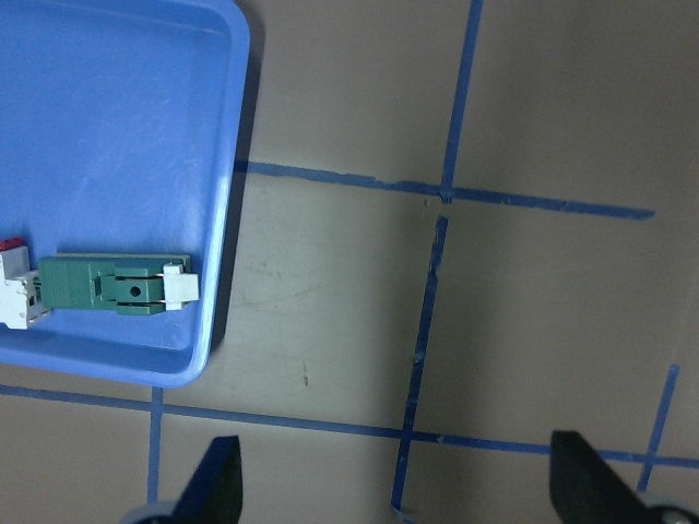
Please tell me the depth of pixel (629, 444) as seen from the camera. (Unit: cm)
49.2 centimetres

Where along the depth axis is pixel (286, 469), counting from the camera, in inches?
19.6 inches

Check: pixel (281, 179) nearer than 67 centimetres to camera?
yes

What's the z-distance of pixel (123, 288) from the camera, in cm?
41.0 centimetres

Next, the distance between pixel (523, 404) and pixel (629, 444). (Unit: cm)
11.5 centimetres

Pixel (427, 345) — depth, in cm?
47.1 centimetres

